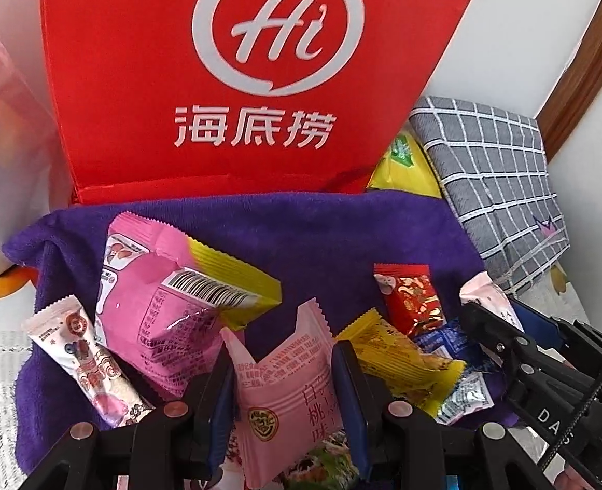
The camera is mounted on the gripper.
The surface at x=155, y=398 and the surface at x=198, y=275 are 6.7 centimetres apart.
The surface at x=12, y=247 and the surface at x=120, y=339 are 10.8 centimetres apart.
The surface at x=142, y=383 and the surface at x=278, y=255 are 13.0 centimetres apart.
The surface at x=12, y=247 is at a depth of 13.4 centimetres.
Comparing the surface at x=478, y=405 with the surface at x=142, y=383, the nearer to the camera is the surface at x=142, y=383.
In terms of distance to the camera, between the surface at x=155, y=398 and the surface at x=278, y=255 the larger belongs to the surface at x=278, y=255.
From the lens, the surface at x=120, y=339 is about 11.5 centimetres away.
The scene depth at the surface at x=198, y=275 is 12.4 centimetres.
